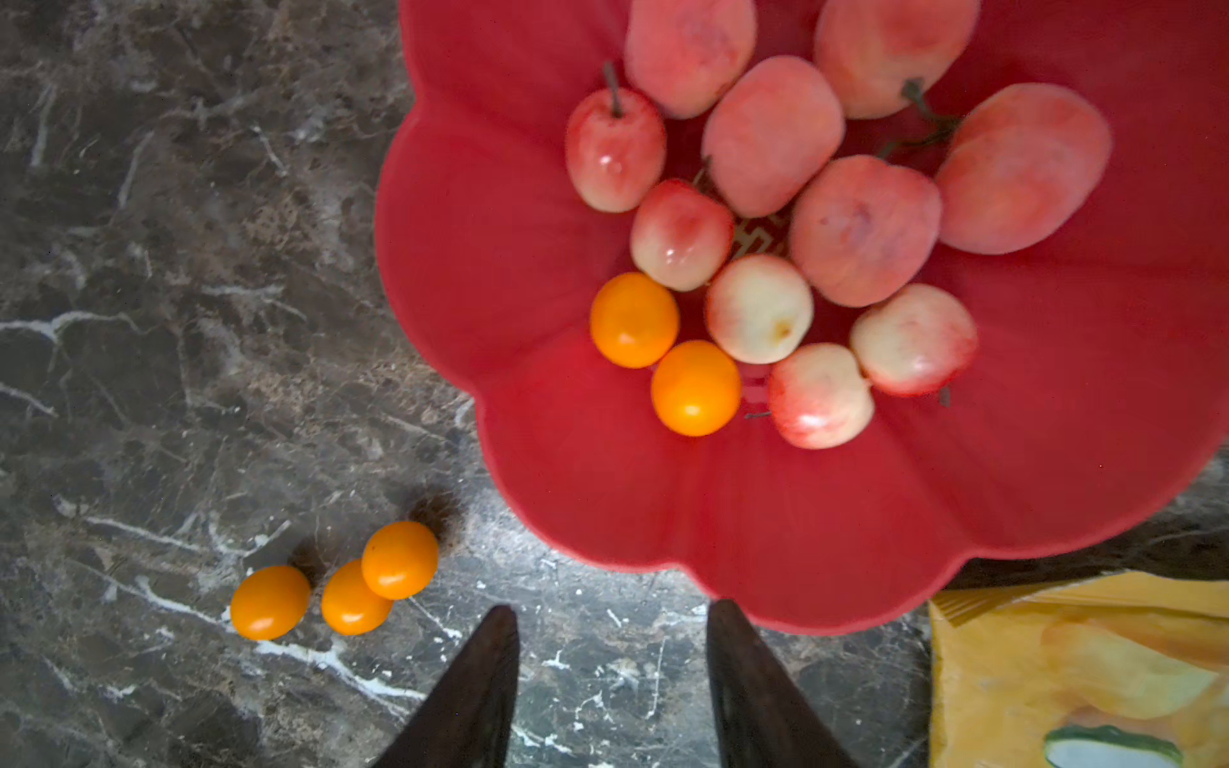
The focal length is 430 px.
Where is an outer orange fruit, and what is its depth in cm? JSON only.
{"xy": [403, 550], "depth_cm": 19.6}
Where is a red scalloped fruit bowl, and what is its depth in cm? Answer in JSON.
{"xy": [1082, 425], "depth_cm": 12.8}
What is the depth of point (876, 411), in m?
0.161
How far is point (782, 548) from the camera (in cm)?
14.9
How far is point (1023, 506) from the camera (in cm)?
12.9
